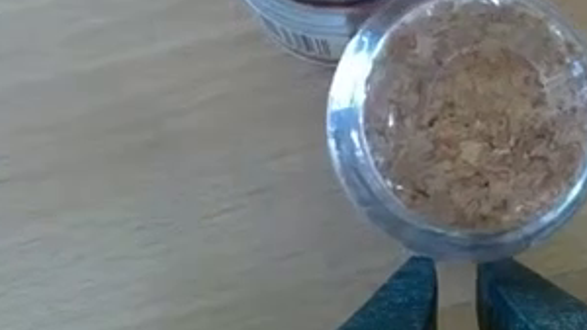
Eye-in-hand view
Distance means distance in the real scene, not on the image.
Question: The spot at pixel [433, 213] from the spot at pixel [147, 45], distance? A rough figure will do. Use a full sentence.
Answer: From the spot at pixel [433, 213] to the spot at pixel [147, 45] it is 84 millimetres.

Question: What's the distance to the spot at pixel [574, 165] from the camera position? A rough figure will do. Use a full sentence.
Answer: The image puts the spot at pixel [574, 165] at a depth of 84 millimetres.

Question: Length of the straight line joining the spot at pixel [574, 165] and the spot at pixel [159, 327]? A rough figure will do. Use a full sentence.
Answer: The actual distance between the spot at pixel [574, 165] and the spot at pixel [159, 327] is close to 96 millimetres.

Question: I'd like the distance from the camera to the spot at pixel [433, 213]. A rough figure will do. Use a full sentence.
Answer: The depth at the spot at pixel [433, 213] is 85 millimetres.

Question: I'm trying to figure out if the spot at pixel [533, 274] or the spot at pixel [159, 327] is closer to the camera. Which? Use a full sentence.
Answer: Of the spot at pixel [159, 327] and the spot at pixel [533, 274], the one nearer the lens is the spot at pixel [533, 274].

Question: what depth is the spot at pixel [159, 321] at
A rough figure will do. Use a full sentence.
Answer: The range from the camera to the spot at pixel [159, 321] is 142 millimetres.

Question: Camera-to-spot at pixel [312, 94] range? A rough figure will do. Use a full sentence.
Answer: The estimated depth of the spot at pixel [312, 94] from the camera is 141 millimetres.

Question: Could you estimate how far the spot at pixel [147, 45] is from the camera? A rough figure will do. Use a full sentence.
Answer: The z-distance from the camera to the spot at pixel [147, 45] is 144 millimetres.

